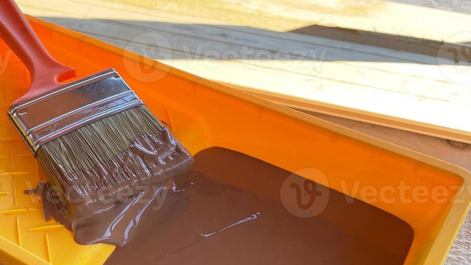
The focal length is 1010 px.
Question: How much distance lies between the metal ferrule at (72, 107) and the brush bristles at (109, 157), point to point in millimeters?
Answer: 36 millimeters

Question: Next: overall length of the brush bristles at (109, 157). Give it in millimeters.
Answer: 72 millimeters

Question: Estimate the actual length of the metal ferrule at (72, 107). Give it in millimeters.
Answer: 67 millimeters

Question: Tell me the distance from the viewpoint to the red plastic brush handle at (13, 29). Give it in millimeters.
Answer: 592 millimeters

